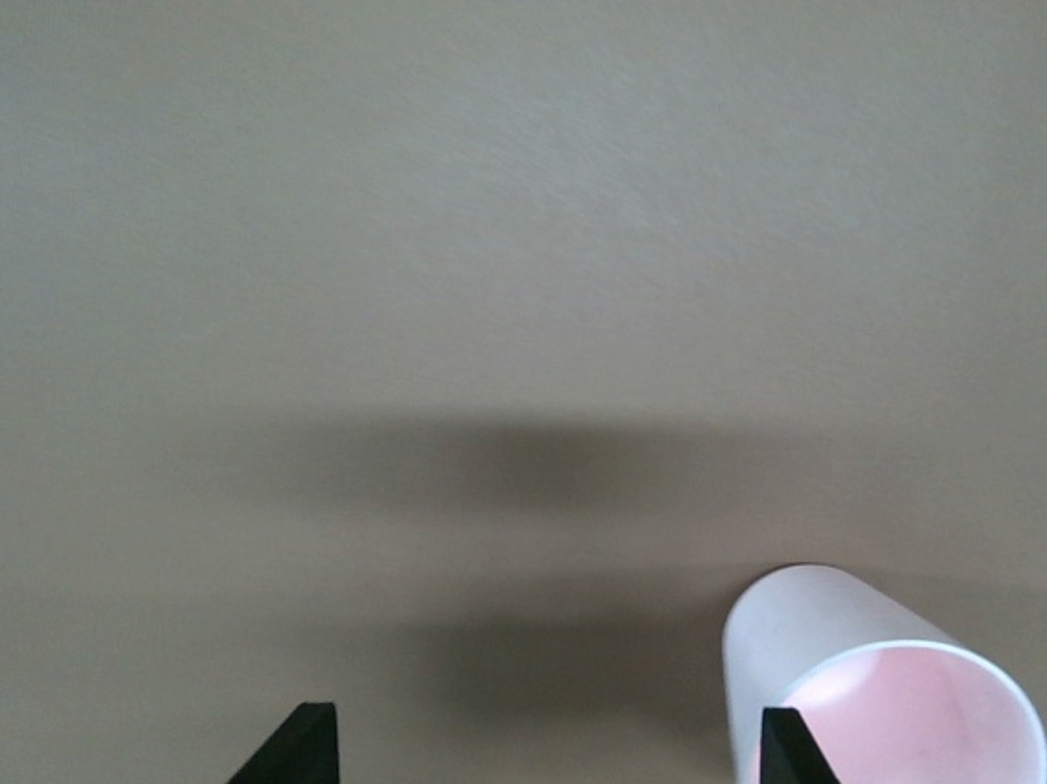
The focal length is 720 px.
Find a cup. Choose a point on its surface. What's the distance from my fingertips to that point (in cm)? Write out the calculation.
Where the fingertips would meet: pixel (552, 722), depth: about 16.4 cm
Cup: pixel (918, 722), depth: about 22.9 cm
Forward = object depth - fingertip depth = 22.9 - 16.4 = 6.5 cm
Right of the fingertips: about 11.3 cm
Down from the fingertips: about 2.5 cm
Total distance = sqrt(forward^2 + right^2 + down^2) = sqrt(6.5^2 + 11.3^2 + 2.5^2) = 13.3 cm
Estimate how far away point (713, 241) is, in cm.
22.6
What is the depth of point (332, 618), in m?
0.252
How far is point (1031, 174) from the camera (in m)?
0.224
